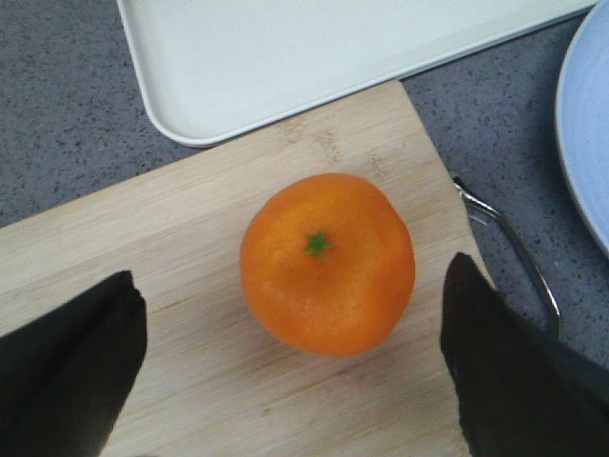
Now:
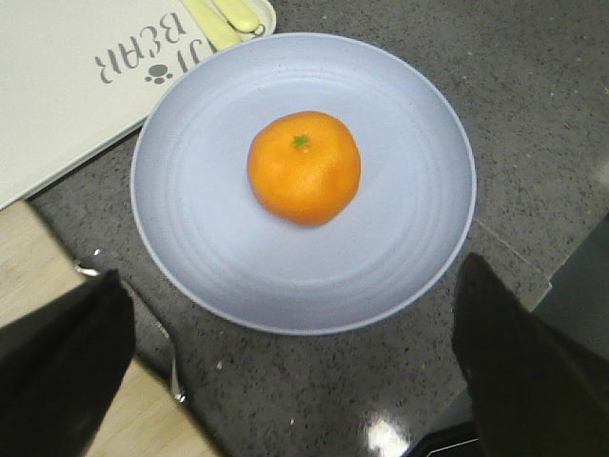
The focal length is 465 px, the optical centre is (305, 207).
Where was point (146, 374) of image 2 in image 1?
hidden
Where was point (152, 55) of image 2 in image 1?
out of view
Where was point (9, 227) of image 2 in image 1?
[381, 108]
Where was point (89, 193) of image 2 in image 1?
[463, 94]
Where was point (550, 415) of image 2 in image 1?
on the gripper
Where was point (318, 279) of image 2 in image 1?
out of view
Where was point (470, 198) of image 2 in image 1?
out of view
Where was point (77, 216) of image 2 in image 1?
[445, 117]
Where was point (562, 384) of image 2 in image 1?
on the gripper
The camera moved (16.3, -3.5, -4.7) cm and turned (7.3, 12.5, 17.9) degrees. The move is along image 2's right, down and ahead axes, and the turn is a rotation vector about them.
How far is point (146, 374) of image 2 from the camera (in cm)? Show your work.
In image 1: hidden, so can't triangulate
Depth by eye ≈ 26.8 cm
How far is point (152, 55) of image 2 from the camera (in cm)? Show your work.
In image 1: out of view, so can't triangulate
Depth by eye ≈ 37.8 cm
